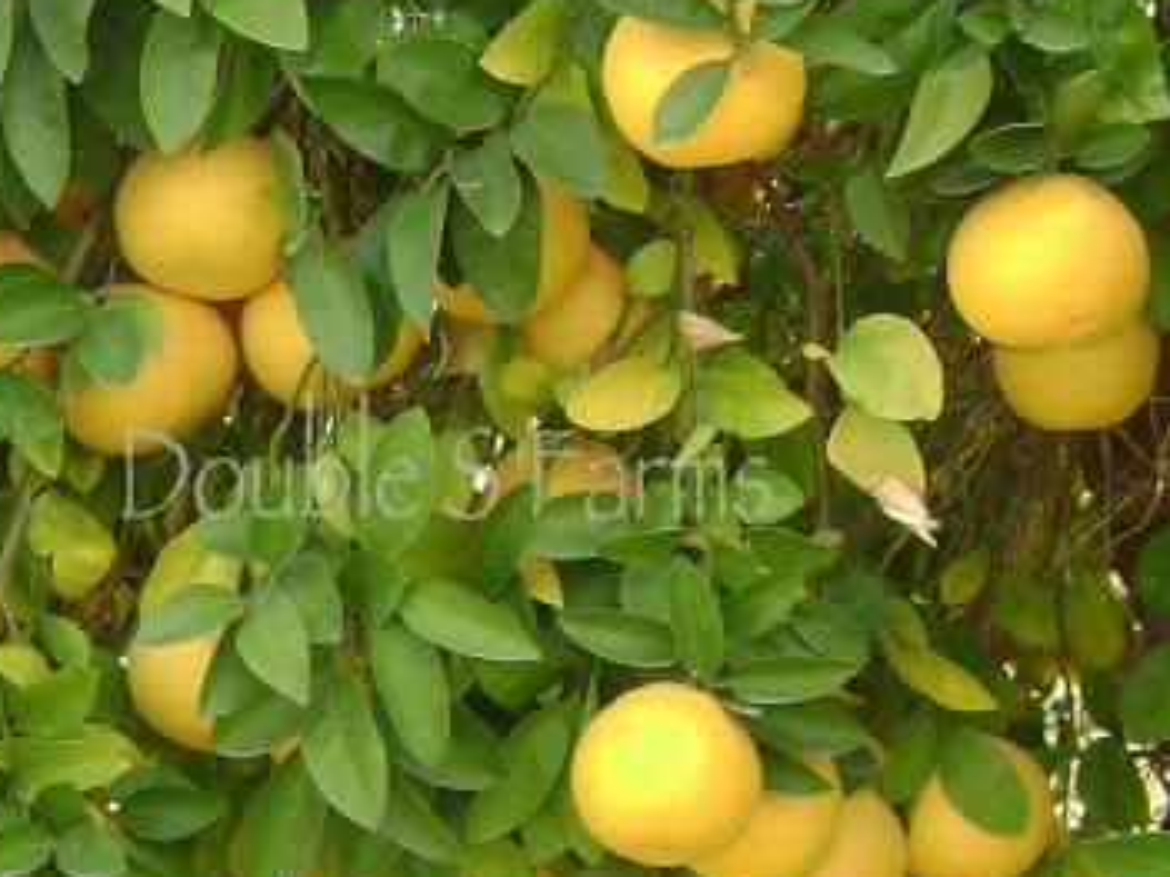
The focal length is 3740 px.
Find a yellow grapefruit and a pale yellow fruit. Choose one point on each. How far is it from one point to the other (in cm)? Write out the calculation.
Yellow grapefruit: pixel (731, 115), depth ≈ 198.3 cm
Pale yellow fruit: pixel (1048, 261), depth ≈ 200.7 cm
Offset in the image plane ≈ 18.8 cm
Depth offset = 200.7 - 198.3 = 2.4 cm
Straight-line distance = √(offset in the image plane² + depth offset²) = √(18.8² + 2.4²) = 19.0 cm
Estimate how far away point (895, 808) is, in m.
2.345
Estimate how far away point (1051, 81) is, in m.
1.997
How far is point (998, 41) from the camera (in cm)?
192.4
